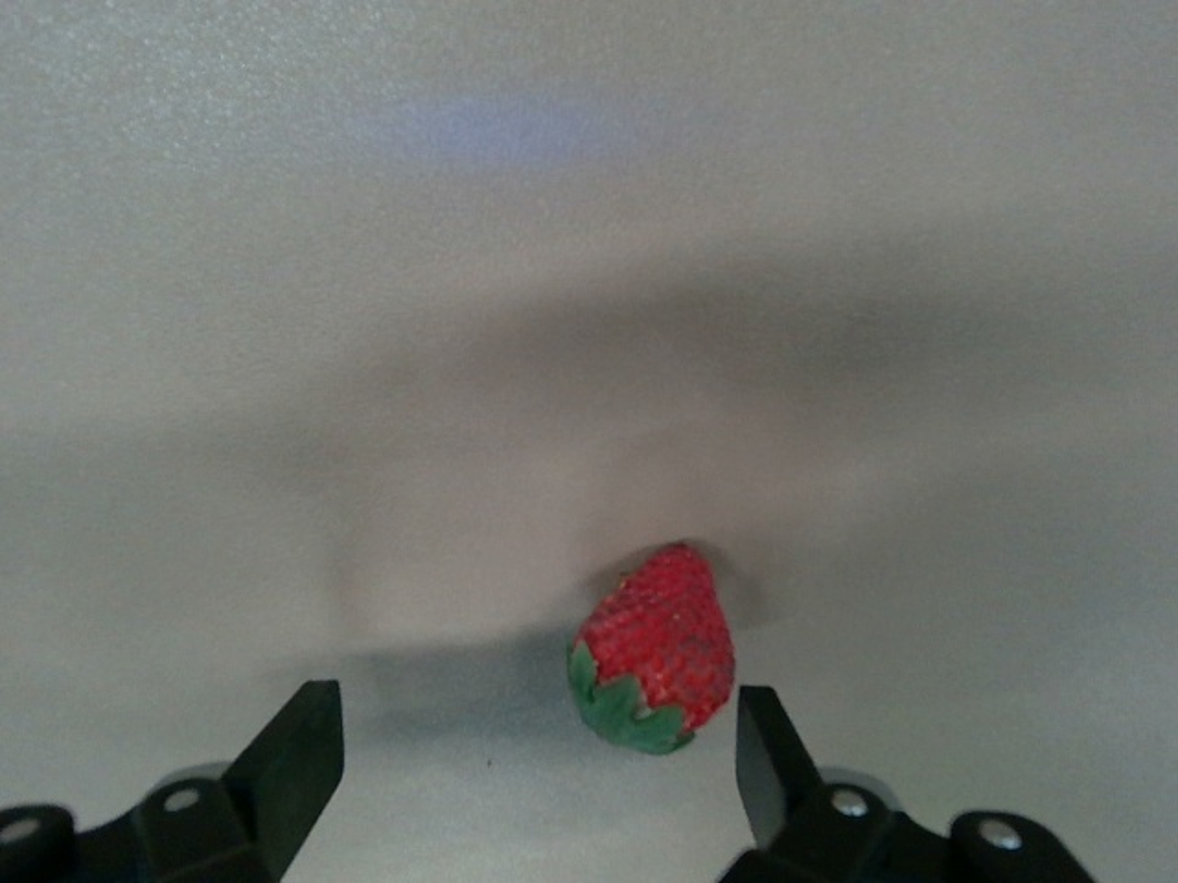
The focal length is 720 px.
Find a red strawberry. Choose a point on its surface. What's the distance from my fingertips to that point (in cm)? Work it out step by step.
Where the fingertips would meet: at (546, 703), depth ≈ 16.4 cm
Red strawberry: at (652, 666), depth ≈ 13.1 cm
Forward = object depth − fingertip depth = 13.1 − 16.4 = -3.3 cm
Right of the fingertips ≈ 2.2 cm
Down from the fingertips ≈ -1.9 cm
Straight-line distance = √(forward² + right² + down²) = √((-3.3)² + 2.2² + (-1.9)²) = 4.4 cm
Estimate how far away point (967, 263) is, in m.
0.13
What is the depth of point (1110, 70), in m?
0.12
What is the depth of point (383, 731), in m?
0.16
